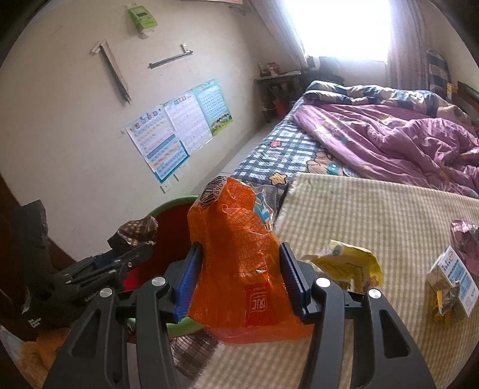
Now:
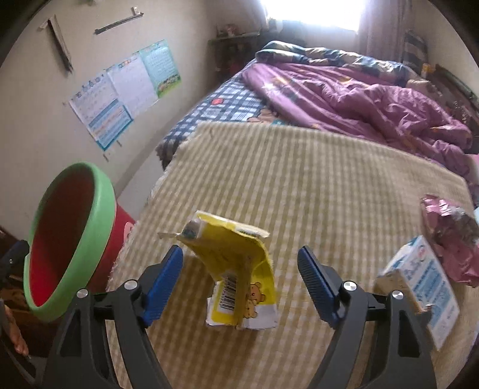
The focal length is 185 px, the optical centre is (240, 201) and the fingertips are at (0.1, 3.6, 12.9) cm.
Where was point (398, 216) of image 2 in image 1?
[436, 237]
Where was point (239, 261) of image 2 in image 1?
[354, 271]
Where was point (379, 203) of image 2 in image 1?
[425, 230]
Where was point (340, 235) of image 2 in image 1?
[404, 252]
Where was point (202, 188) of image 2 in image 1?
[316, 226]
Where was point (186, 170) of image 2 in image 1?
[299, 212]
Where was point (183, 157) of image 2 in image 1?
[294, 202]
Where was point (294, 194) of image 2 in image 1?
[376, 228]
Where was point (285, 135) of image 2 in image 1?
[363, 186]
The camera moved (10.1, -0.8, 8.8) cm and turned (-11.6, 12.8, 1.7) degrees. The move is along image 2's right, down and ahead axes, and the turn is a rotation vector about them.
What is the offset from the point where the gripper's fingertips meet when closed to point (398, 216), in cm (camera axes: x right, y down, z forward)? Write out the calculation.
Same point in image 1: (436, 237)
Lens distortion: too large to triangulate
Depth by eye ≈ 14.8 cm
Right of the camera ≈ 17.5 cm
Down from the camera ≈ 1.6 cm
From the fingertips = (right, down, depth) − fingertips = (17.5, 1.6, 14.8) − (0.1, 3.6, 12.9) = (17.4, -2.0, 1.9) cm
Is that point where the fingertips would close? no
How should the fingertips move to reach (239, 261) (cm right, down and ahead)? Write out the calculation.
Same point in image 1: (354, 271)
Lens distortion: too large to triangulate
Depth by eye ≈ 12.5 cm
Right of the camera = (x − centre x) × depth ÷ focal length = (239 − 240) × 12.5 ÷ 185 = -0.1 cm
Down from the camera = (y − centre y) × depth ÷ focal length = (261 − 201) × 12.5 ÷ 185 = 4.1 cm
From the fingertips = (right, down, depth) − fingertips = (-0.1, 4.1, 12.5) − (0.1, 3.6, 12.9) = (-0.2, 0.5, -0.4) cm
Is that point where the fingertips would close? yes
